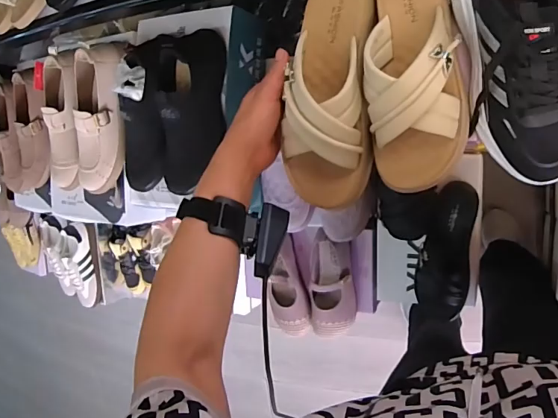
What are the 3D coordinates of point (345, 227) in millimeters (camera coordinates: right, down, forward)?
(103, 28, 711)

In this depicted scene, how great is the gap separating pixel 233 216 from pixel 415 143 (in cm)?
19.1

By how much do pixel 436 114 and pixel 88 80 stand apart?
1.915ft

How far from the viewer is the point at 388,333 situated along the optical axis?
1.234m

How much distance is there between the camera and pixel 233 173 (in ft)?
1.437

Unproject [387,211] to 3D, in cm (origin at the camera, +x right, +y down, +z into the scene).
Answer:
(16.3, 0.4, 68.2)

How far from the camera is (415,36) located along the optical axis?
42.5 cm

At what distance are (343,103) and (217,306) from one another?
0.707 ft

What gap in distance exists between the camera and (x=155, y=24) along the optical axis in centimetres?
71.8

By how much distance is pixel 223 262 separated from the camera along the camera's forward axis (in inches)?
16.31

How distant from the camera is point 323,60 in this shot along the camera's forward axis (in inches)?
18.40

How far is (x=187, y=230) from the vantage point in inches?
16.25

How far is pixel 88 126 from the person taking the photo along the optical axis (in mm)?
695

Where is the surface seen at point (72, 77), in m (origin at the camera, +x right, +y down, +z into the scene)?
(-0.365, -0.197, 0.701)

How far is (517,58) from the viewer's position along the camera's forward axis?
1.119 feet
